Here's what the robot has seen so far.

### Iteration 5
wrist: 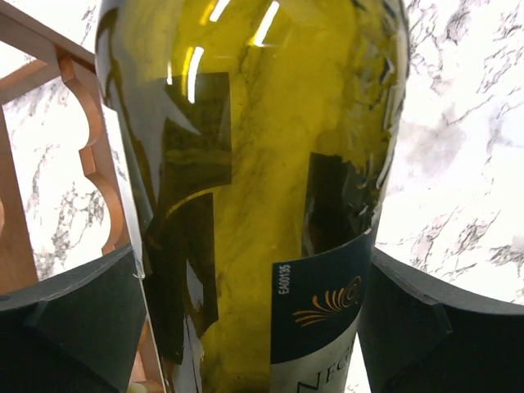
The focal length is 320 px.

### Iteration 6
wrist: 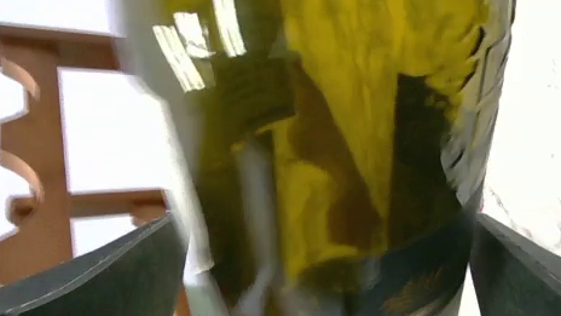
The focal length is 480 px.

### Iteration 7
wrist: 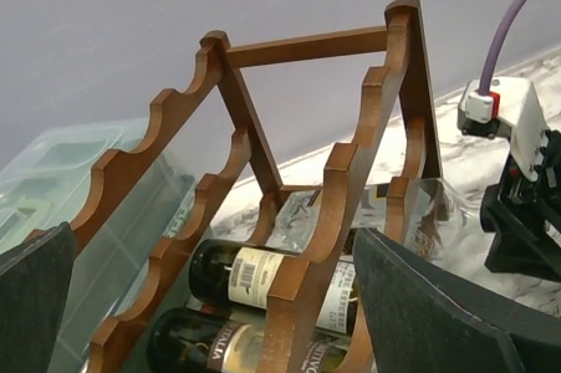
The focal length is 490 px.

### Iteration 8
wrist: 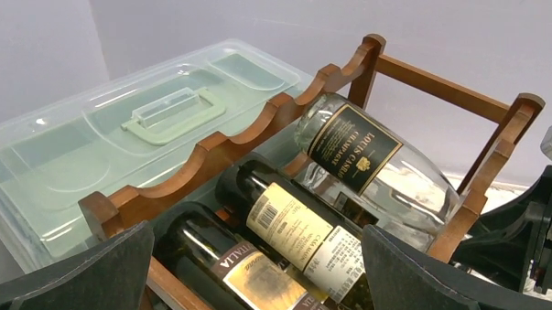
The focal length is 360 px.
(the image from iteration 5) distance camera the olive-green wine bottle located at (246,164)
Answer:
2.6 in.
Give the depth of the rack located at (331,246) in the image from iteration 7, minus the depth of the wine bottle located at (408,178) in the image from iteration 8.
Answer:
-3.6 in.
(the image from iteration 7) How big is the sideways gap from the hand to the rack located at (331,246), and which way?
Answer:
Right: 2.4 in.
